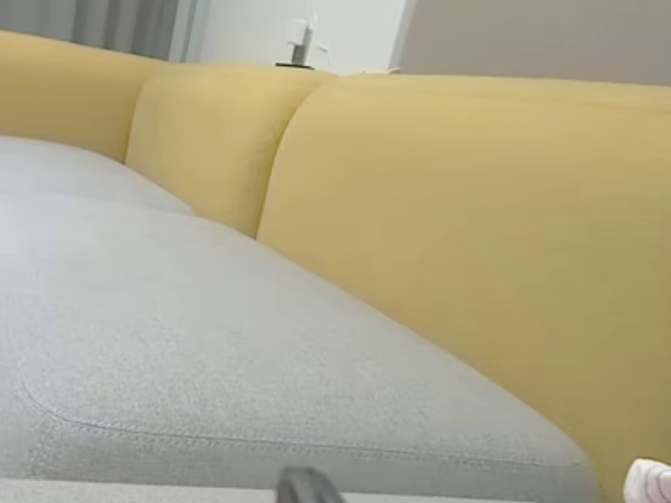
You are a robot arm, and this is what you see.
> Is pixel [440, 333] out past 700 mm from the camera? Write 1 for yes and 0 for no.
1
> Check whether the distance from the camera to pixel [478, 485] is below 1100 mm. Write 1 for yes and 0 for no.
1
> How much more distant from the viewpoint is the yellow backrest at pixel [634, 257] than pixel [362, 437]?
225 mm
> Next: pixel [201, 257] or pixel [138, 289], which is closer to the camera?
pixel [138, 289]
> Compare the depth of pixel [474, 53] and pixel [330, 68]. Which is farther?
pixel [330, 68]
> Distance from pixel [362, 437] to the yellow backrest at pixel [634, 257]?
369 mm
